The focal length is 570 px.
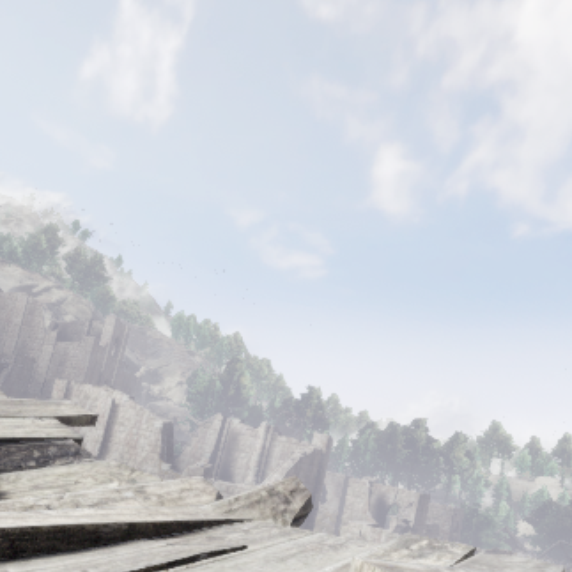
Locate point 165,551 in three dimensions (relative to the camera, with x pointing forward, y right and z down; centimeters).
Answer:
(304, -70, 155)

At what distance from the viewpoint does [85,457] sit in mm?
5478

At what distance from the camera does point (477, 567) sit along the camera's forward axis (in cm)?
340

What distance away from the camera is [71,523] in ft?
9.78

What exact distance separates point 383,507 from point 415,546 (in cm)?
5312

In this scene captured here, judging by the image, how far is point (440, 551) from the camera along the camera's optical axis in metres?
3.96

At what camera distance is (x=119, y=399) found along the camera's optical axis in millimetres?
42122

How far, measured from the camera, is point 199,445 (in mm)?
48569

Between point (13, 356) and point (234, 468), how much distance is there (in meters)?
30.7

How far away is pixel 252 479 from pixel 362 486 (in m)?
10.6

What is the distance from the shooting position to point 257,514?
15.6 feet

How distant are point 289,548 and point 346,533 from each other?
112ft

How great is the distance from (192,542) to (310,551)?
0.83m

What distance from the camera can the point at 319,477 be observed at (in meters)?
43.1

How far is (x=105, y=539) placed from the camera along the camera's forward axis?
10.4 ft

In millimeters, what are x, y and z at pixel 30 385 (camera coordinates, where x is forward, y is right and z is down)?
(67921, -31797, 12776)

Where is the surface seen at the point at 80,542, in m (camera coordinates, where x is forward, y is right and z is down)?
(3.01, -1.19, 1.49)
